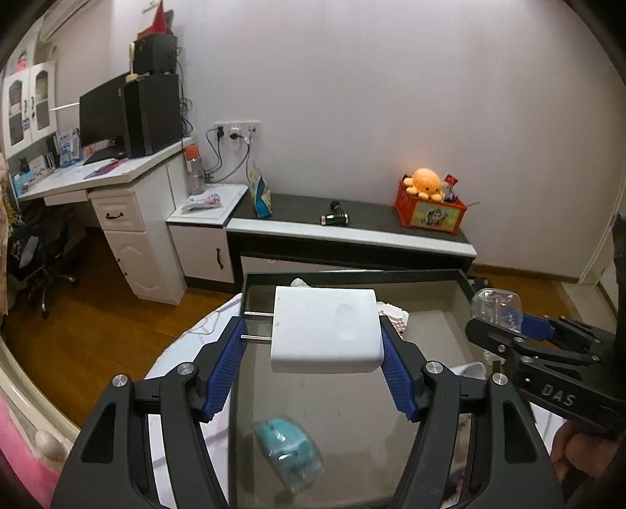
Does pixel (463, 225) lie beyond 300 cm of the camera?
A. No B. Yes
A. No

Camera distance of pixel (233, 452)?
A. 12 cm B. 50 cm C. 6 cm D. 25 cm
A. 12 cm

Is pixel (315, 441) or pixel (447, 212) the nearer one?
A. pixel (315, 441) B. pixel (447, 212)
A. pixel (315, 441)

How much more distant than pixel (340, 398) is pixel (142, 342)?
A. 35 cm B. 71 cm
B. 71 cm

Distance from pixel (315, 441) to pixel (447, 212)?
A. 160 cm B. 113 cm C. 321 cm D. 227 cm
B. 113 cm

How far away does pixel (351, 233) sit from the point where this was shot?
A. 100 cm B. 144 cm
A. 100 cm

